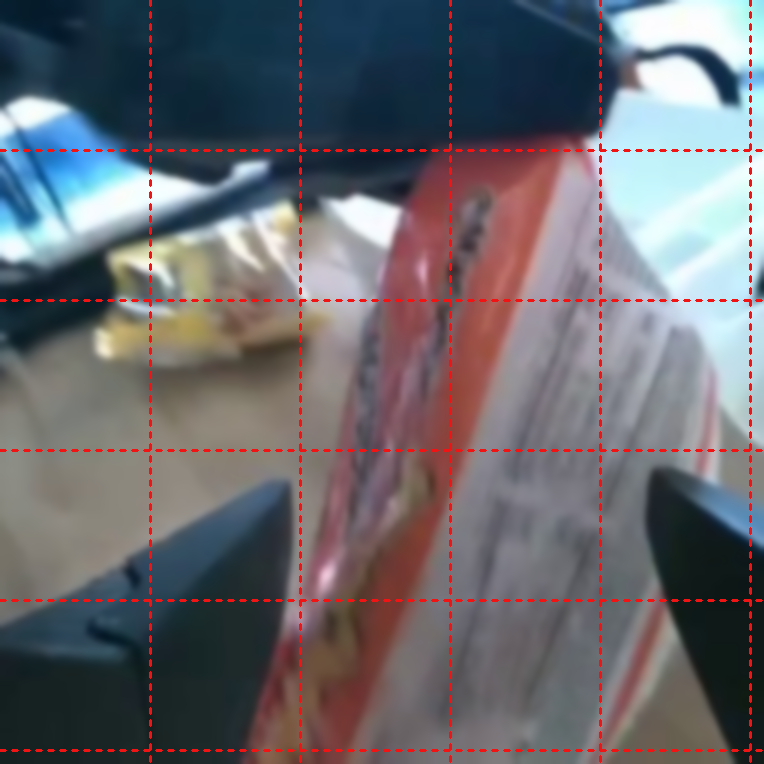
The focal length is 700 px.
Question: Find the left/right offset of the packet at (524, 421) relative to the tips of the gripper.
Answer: 0.007 m right

